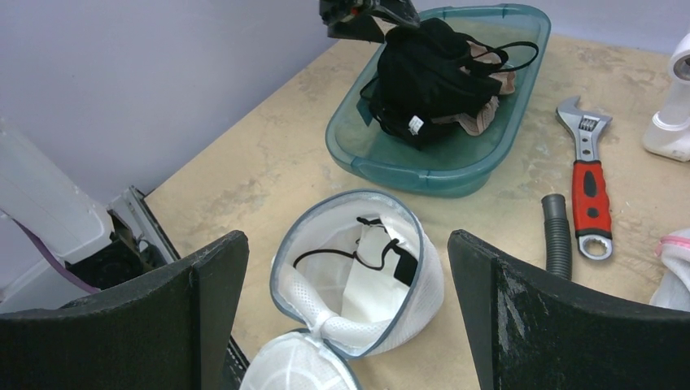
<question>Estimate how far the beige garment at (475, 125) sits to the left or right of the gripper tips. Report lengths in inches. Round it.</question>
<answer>Probably 7 in to the right.</answer>
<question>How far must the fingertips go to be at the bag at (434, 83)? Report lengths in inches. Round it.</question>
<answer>I'd put it at 14 in.</answer>
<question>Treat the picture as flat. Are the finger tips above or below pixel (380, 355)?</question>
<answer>The finger tips appear above pixel (380, 355) in the picture.</answer>
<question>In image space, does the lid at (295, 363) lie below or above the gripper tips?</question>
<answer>The lid at (295, 363) appears below the gripper tips in the image.</answer>
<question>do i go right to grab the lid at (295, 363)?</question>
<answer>nope</answer>
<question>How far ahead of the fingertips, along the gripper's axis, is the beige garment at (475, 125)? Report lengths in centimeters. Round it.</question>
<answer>About 32 cm along the axis.</answer>
